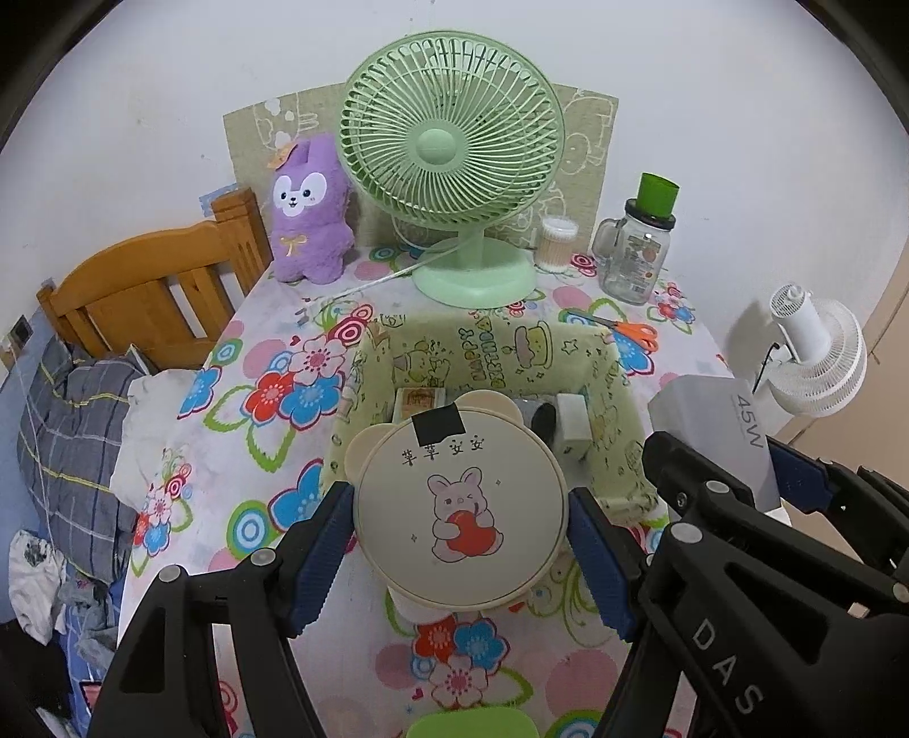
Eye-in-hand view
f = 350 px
Is the green fan at (453, 131)'s pixel column index in the image lower than the purple plush at (311, 237)'s? no
To avoid crossing, the arm entering from the image's right edge should take which object, the green fan at (453, 131) or the purple plush at (311, 237)? the green fan
If this photo were converted to a disparity image with closer points shown lighter, which would be darker, the green fan at (453, 131) or the purple plush at (311, 237)? the purple plush
